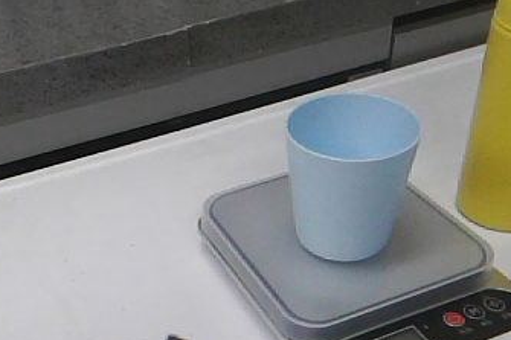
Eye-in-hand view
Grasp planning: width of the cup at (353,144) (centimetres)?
approximately 6.4 centimetres
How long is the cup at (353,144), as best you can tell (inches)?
approximately 3.9 inches
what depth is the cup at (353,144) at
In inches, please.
approximately 18.2 inches
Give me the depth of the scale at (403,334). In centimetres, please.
approximately 43.0 centimetres
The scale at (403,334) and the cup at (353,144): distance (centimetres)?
approximately 11.9 centimetres
